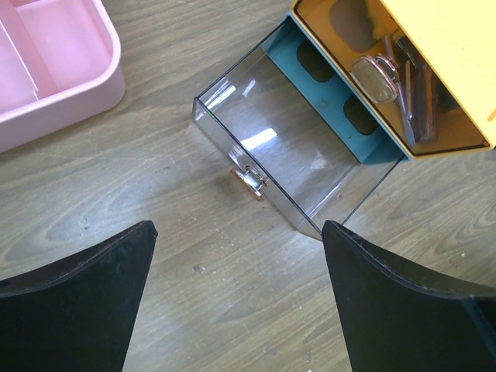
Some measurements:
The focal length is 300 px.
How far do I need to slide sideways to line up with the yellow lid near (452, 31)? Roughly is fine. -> right 13cm
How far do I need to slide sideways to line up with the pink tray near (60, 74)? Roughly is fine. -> left 16cm
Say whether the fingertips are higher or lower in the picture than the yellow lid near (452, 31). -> lower
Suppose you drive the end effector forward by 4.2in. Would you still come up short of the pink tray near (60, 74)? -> yep
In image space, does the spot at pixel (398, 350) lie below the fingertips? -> yep
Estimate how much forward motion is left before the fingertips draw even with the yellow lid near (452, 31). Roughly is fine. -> 12cm
